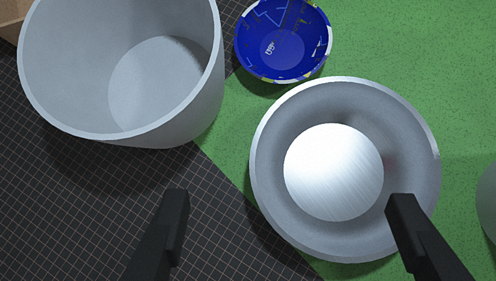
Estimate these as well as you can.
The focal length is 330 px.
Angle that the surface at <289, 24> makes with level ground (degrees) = 42
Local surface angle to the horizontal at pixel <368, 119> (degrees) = 47
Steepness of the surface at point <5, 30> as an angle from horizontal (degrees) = 90
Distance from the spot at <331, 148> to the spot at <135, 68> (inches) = 8
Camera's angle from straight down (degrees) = 13
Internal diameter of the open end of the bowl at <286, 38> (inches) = 3
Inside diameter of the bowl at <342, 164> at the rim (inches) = 5
